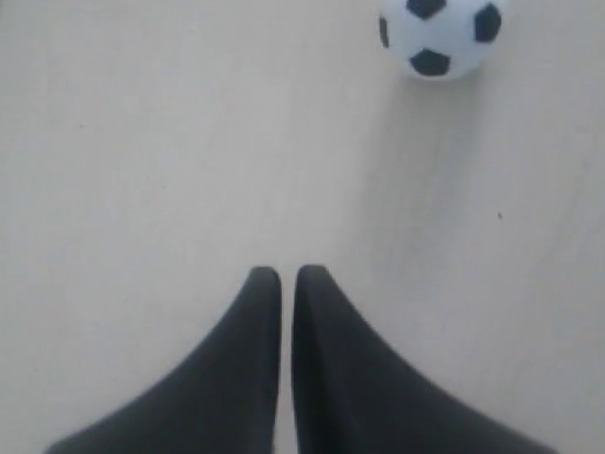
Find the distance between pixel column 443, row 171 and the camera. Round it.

0.18 metres

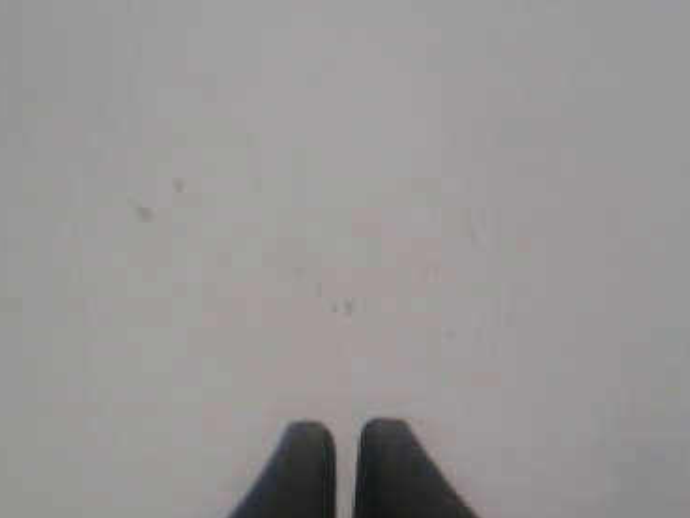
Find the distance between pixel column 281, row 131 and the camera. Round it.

0.57 metres

